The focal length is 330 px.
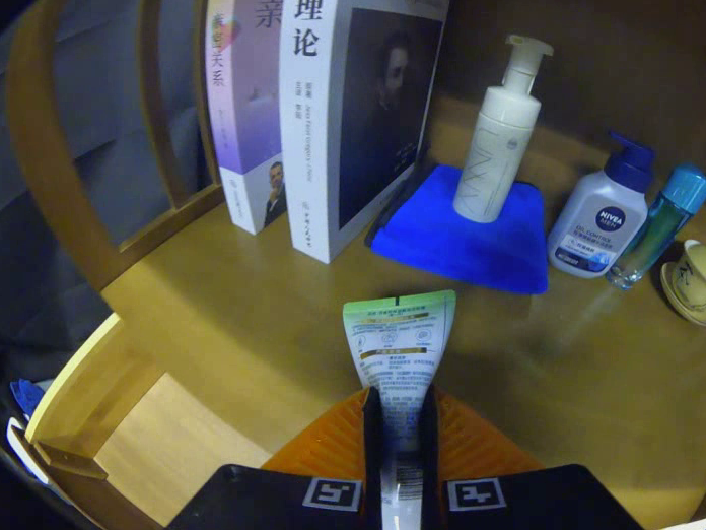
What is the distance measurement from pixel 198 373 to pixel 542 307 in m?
0.239

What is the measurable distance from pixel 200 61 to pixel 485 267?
0.906ft

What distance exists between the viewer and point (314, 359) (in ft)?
0.621

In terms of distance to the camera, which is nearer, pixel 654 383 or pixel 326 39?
pixel 326 39

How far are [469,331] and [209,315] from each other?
173 millimetres

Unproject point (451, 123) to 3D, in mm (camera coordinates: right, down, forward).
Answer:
(94, -163, 293)

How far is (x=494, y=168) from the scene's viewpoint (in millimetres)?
213

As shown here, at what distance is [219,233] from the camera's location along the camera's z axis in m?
0.267

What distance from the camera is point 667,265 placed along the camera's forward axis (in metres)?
0.210

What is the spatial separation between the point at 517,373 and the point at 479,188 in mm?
153

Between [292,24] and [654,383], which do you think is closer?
[292,24]

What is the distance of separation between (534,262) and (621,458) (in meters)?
0.175

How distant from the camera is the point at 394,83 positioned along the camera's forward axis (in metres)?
0.186

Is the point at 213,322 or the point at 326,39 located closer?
the point at 326,39

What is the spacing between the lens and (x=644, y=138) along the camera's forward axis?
0.188 meters

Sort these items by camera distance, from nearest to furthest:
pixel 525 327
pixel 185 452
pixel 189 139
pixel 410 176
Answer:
pixel 185 452 < pixel 525 327 < pixel 410 176 < pixel 189 139

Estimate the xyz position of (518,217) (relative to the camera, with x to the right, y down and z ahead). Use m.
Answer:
(0.137, -0.046, 0.250)

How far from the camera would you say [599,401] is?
15.2 centimetres

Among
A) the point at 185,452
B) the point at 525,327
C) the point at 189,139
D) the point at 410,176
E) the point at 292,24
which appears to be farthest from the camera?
the point at 189,139

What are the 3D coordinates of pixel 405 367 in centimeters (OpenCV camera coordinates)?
(2.1, 5.1, 13.7)

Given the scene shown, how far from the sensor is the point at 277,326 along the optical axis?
0.206 meters

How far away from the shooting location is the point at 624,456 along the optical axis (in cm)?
11.9

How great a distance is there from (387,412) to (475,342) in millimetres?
94
